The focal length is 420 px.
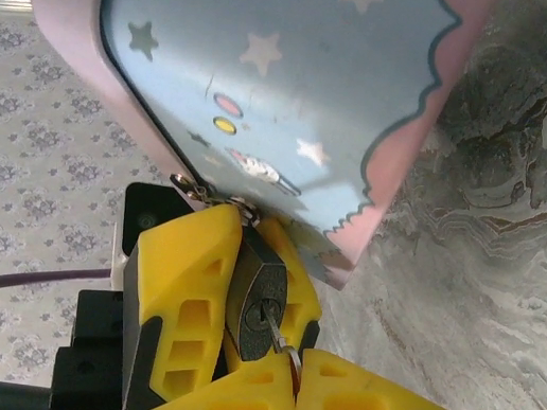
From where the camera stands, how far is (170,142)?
108 millimetres

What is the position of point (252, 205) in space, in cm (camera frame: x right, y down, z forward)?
(-0.6, 0.0, 12.7)

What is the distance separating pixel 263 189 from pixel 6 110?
2.476ft

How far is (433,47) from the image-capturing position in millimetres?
61

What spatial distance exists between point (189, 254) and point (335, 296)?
0.36m

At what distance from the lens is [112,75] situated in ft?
0.26

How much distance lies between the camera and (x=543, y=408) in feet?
0.50

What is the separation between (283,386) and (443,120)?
0.20 meters

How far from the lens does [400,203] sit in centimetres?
28.9

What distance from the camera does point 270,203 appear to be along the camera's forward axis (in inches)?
4.67

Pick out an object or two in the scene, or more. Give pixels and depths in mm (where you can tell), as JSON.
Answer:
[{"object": "thin dark-grey metal key", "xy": [276, 338]}, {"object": "small blackish metal padlock", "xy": [257, 299], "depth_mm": 116}]

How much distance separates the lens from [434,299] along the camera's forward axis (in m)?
0.24

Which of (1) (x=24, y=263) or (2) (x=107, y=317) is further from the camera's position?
(1) (x=24, y=263)

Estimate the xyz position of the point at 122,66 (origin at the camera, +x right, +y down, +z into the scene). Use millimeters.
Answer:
(-28, -26, 78)

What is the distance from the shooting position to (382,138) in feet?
0.22

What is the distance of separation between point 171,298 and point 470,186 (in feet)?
0.52

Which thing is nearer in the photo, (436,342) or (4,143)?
(436,342)

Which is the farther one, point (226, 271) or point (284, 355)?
point (226, 271)
